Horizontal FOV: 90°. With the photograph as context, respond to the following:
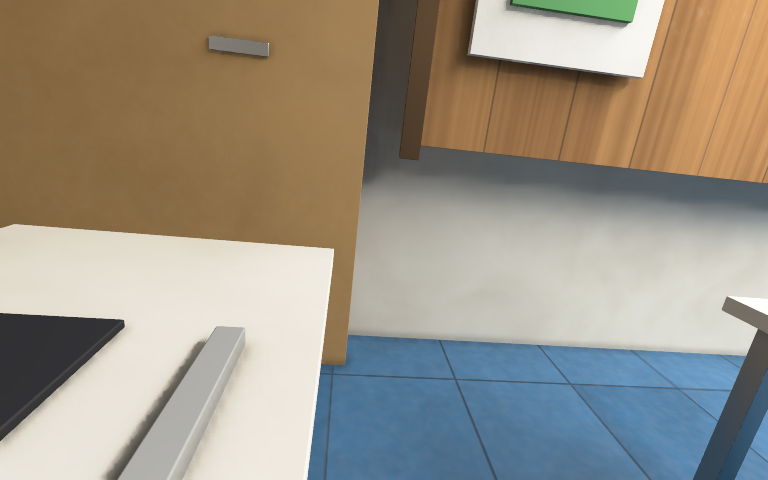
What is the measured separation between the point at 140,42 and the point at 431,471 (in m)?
1.56

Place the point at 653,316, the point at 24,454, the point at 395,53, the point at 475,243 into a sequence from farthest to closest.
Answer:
1. the point at 653,316
2. the point at 475,243
3. the point at 395,53
4. the point at 24,454

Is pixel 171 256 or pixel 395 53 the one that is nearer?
pixel 171 256

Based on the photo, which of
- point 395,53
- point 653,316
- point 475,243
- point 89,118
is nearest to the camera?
point 89,118

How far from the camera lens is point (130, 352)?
376 millimetres

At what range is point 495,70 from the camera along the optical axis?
1297 millimetres

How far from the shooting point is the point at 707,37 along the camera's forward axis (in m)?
1.32

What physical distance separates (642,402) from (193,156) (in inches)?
76.58

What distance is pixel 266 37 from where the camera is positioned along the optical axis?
3.977 ft

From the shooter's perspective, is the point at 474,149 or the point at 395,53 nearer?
the point at 474,149

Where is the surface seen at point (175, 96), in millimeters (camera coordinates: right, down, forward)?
(-667, -459, 1240)

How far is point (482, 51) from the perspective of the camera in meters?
1.23

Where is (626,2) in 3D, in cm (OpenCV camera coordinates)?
(75.4, -73.8, 120.5)

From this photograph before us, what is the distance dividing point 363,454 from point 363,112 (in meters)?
1.08

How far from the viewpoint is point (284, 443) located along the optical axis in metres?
0.29

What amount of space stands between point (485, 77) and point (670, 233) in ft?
4.01

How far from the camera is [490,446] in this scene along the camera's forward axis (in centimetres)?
125.6

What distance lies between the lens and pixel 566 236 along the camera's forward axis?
5.773ft

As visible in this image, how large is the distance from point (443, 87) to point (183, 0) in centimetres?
84.0

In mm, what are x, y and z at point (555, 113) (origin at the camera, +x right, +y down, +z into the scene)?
(600, -443, 1356)

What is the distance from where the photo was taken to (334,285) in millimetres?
1477

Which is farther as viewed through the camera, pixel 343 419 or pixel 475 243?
pixel 475 243

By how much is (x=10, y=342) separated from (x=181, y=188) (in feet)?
3.50
